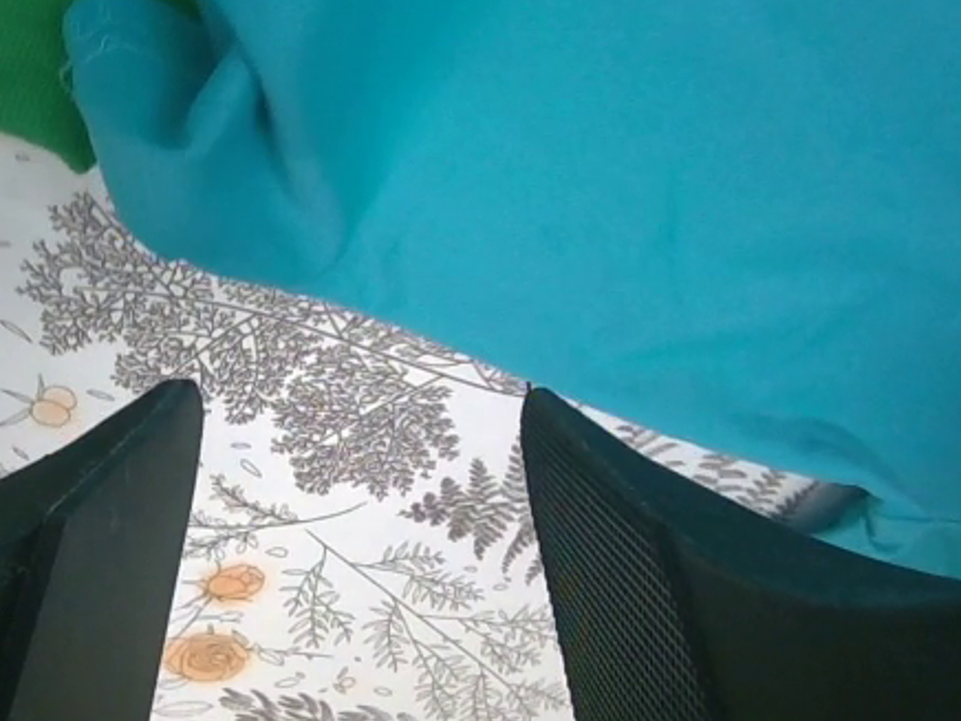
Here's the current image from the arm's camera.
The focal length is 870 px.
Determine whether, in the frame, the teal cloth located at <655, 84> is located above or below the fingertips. above
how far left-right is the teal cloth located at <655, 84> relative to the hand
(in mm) right 78
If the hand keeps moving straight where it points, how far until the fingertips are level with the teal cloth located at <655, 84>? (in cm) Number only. 10.7
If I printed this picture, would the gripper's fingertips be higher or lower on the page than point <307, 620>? higher
